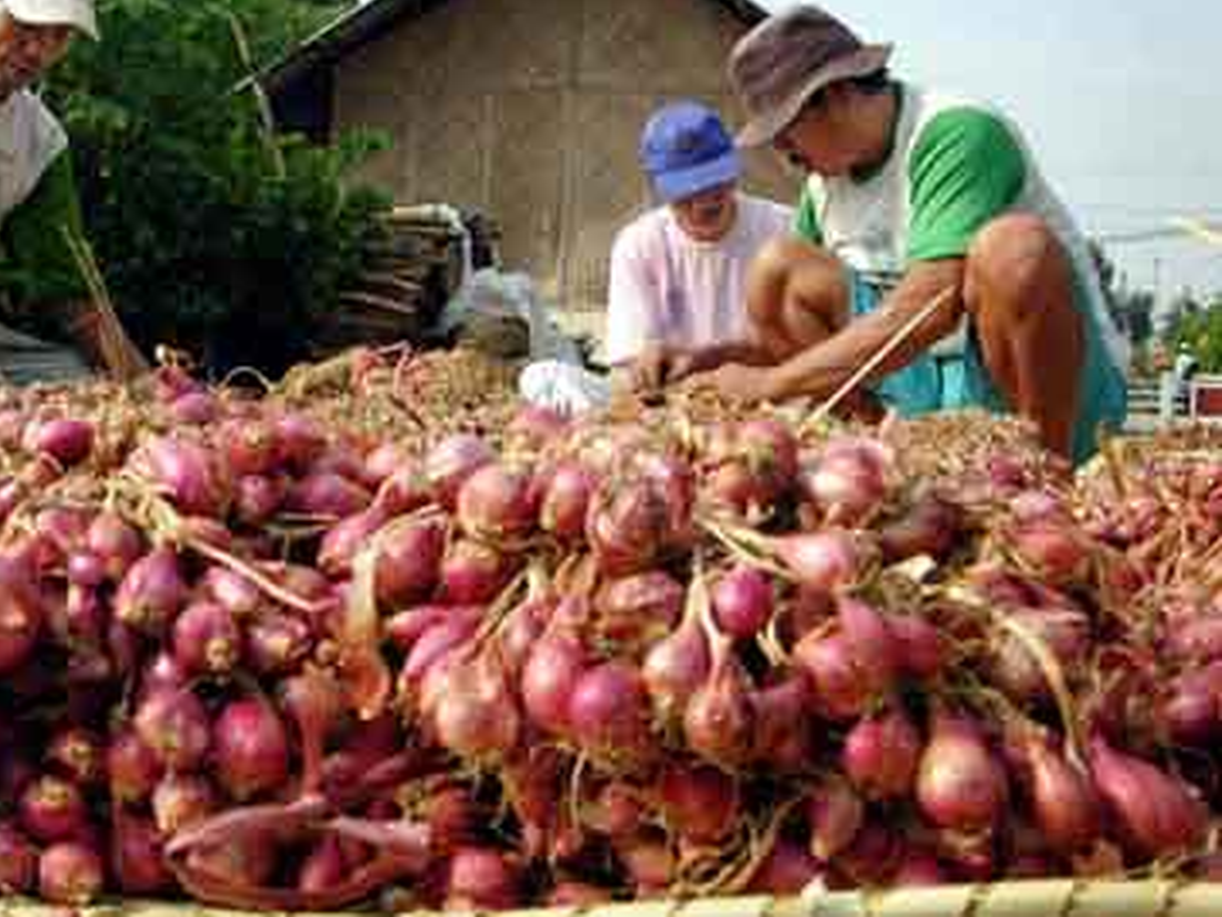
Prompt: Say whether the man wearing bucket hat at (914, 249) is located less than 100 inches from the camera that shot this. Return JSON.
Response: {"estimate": false}

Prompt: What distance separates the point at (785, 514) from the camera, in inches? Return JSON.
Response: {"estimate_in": 116.7}

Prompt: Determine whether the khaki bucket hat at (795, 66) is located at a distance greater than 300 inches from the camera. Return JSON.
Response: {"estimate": false}

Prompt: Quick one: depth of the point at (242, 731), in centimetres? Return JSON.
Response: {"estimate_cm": 296.7}

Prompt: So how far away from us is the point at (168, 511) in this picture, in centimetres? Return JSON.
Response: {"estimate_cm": 307.6}

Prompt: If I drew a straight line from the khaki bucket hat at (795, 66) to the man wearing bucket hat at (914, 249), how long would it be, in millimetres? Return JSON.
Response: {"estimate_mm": 392}

